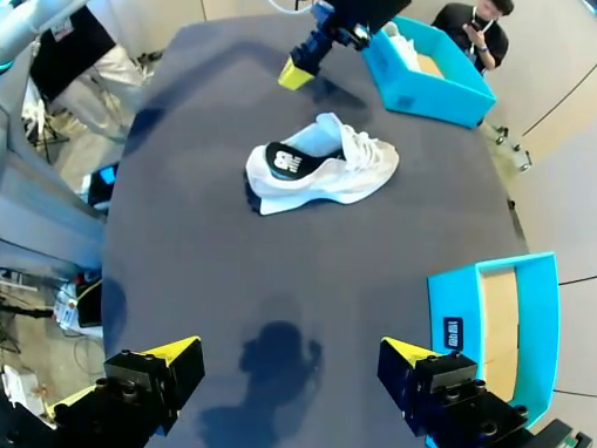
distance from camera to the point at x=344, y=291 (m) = 0.402
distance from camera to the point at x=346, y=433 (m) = 0.317
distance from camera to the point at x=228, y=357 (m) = 0.354
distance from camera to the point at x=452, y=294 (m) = 0.336
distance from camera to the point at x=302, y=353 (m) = 0.365
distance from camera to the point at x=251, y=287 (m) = 0.395
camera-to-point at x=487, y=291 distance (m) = 0.415
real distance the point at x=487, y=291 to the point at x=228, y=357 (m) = 0.548
